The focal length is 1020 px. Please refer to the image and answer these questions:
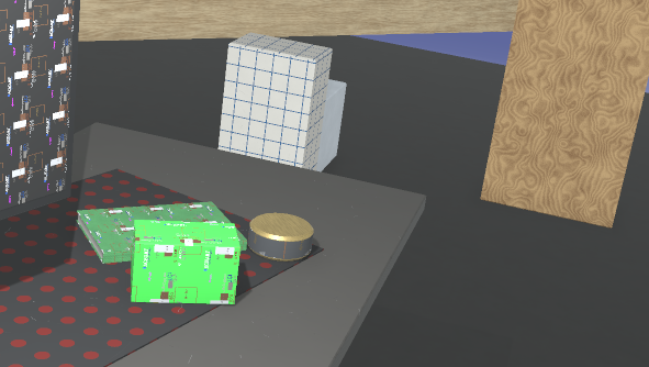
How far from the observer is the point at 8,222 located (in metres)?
1.329

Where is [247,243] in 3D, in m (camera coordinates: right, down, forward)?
(-0.103, 0.080, 1.363)

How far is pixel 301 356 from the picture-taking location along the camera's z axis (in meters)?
1.113

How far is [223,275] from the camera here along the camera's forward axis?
118.2cm

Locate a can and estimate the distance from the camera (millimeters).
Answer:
[280, 236], 1312 millimeters

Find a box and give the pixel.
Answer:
(185,263)

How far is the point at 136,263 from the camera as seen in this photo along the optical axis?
115.6 cm

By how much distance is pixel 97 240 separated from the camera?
1.280m

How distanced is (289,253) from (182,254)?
0.638 ft

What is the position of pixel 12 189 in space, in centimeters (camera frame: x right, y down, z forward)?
(-32.3, 0.6, 106.4)

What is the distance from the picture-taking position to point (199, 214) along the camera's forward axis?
1.394m

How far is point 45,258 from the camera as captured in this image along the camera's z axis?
124.7 cm

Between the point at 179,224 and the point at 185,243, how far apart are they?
2.03 inches

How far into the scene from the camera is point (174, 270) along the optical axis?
1.168 m
